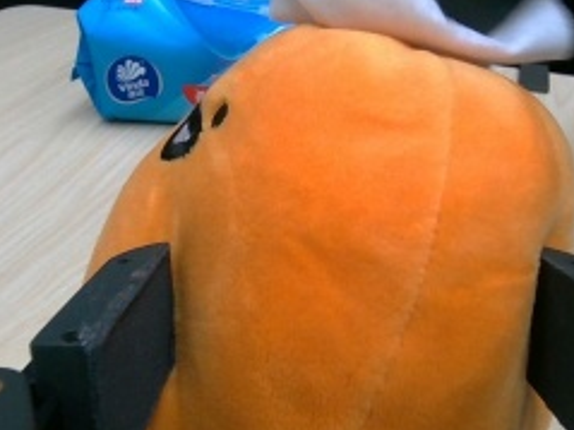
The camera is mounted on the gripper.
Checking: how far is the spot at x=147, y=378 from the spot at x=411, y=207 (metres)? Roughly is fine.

0.05 meters

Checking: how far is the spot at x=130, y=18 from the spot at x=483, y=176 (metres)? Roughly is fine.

0.28 meters

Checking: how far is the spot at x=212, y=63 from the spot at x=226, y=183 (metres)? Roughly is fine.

0.24 meters

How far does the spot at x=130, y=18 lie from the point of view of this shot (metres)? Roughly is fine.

0.31 meters

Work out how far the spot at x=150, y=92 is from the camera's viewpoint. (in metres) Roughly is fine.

0.32 meters

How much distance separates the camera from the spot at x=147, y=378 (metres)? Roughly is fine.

0.07 meters

